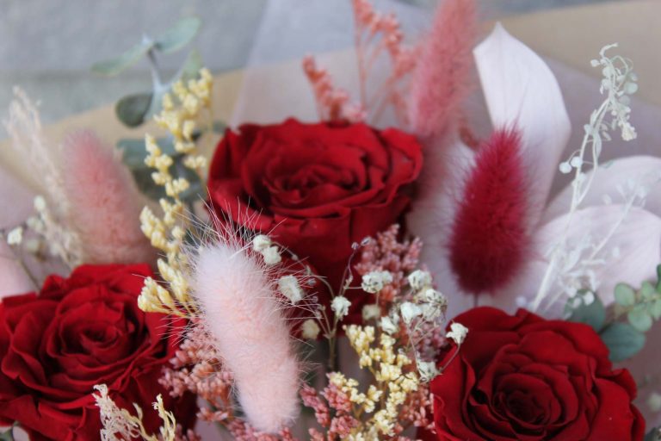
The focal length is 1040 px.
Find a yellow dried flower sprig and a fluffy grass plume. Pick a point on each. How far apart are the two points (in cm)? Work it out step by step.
Yellow dried flower sprig: pixel (174, 188), depth: about 28.4 cm
Fluffy grass plume: pixel (250, 332), depth: about 23.7 cm
Difference in the image plane: about 4.2 cm
Depth difference = 28.4 - 23.7 = 4.7 cm
Straight-line distance = sqrt(difference in the image plane^2 + depth difference^2) = sqrt(4.2^2 + 4.7^2) = 6.3 cm
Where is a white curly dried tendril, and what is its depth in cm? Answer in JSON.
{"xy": [582, 183], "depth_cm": 26.9}
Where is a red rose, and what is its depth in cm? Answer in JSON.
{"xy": [315, 184], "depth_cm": 29.5}
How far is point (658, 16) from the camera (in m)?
0.381
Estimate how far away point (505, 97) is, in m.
0.294
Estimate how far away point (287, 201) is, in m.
0.285
